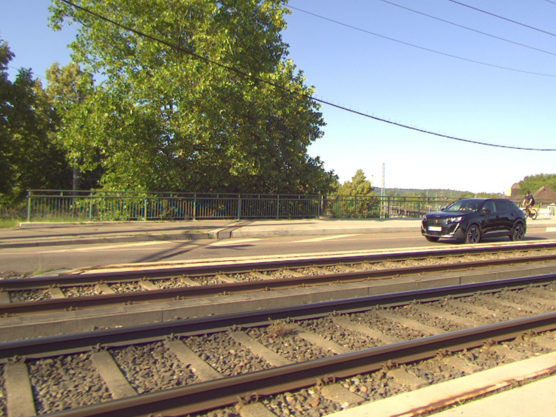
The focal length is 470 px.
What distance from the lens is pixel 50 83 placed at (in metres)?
35.3

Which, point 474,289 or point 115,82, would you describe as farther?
point 115,82

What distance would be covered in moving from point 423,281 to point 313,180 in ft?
52.7

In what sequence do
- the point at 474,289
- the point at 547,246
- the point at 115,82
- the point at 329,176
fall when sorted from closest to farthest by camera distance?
the point at 474,289 < the point at 547,246 < the point at 115,82 < the point at 329,176

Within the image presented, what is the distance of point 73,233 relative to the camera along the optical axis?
14.3 m

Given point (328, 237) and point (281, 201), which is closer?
point (328, 237)

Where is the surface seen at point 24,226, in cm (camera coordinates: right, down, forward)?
(-872, 61, 1572)

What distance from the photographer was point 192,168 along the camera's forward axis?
71.9 feet

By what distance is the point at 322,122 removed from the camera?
2781 cm

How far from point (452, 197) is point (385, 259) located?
2330cm

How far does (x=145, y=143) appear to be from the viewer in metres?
19.1

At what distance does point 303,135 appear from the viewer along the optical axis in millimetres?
22756

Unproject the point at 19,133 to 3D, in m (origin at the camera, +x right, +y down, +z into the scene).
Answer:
(-18.97, -5.29, 33.32)

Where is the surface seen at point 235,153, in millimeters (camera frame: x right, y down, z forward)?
(-1846, -2337, 20293)

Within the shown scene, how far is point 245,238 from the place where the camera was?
15.5 m

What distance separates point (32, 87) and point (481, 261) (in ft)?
121

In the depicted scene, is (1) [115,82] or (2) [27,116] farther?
(2) [27,116]

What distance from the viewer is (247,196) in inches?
916

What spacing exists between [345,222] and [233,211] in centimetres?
659

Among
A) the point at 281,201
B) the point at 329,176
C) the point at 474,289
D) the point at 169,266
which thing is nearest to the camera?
the point at 474,289

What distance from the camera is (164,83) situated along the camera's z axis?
58.4ft

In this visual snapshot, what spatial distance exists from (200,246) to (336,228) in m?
8.35

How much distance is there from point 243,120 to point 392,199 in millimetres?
11284
